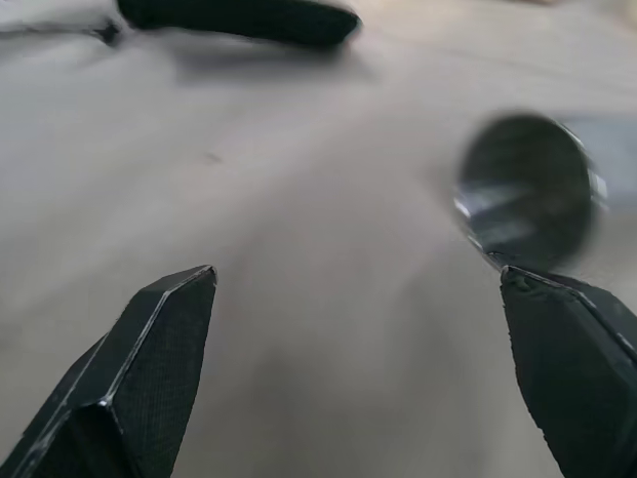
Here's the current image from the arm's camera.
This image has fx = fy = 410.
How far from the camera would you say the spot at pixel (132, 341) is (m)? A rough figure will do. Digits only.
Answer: 0.06
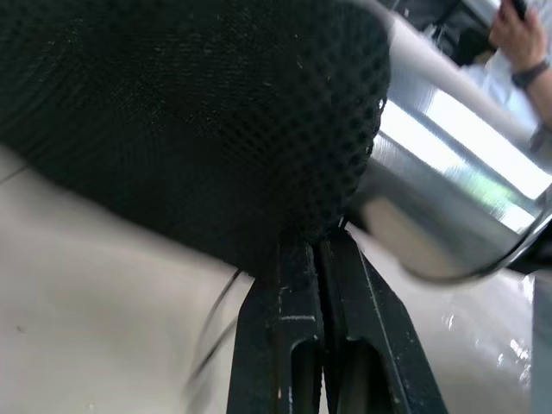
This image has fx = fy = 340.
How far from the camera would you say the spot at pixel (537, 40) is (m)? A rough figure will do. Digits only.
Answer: 0.80
